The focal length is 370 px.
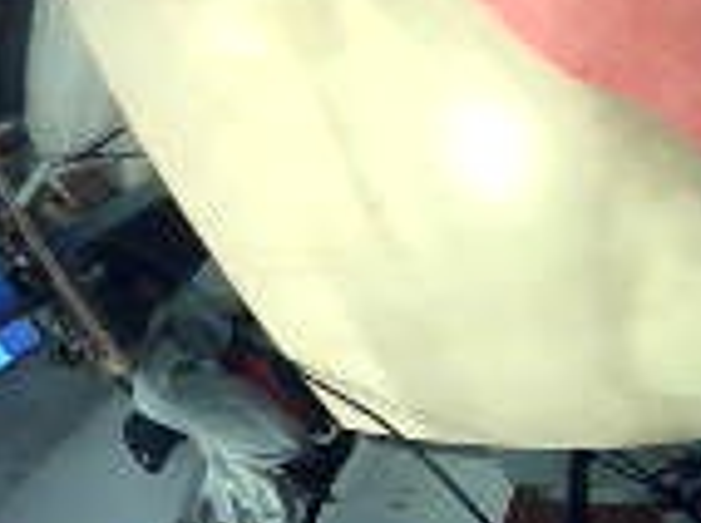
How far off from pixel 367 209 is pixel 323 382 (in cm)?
21.4

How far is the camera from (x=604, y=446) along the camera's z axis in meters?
0.23

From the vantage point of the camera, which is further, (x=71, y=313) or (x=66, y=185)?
(x=66, y=185)

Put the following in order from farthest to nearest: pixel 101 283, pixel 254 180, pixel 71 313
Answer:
pixel 101 283
pixel 71 313
pixel 254 180

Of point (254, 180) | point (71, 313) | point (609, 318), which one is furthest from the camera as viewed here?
point (71, 313)

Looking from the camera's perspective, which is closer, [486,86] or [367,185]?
[486,86]

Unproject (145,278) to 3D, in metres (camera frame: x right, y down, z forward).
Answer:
(-0.880, 0.087, 1.477)

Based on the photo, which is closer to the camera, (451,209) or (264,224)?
(451,209)

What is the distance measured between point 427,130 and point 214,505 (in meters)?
1.37

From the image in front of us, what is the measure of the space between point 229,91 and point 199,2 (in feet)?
0.20

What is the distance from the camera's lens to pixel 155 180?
1.03 metres

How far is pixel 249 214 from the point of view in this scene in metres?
0.29

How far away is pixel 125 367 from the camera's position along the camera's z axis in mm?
860

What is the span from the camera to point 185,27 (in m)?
0.21

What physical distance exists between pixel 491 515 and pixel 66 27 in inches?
129.49

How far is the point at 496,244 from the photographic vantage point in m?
0.19

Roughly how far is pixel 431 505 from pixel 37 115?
3.96m

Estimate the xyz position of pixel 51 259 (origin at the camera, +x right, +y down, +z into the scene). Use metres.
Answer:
(-0.756, 0.009, 0.783)

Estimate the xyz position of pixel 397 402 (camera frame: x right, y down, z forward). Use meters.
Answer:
(0.043, 0.132, 0.333)

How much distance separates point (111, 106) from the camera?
66.48 inches

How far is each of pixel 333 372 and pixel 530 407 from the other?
0.616 feet

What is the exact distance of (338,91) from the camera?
0.18 m

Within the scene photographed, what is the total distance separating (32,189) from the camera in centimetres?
73.7
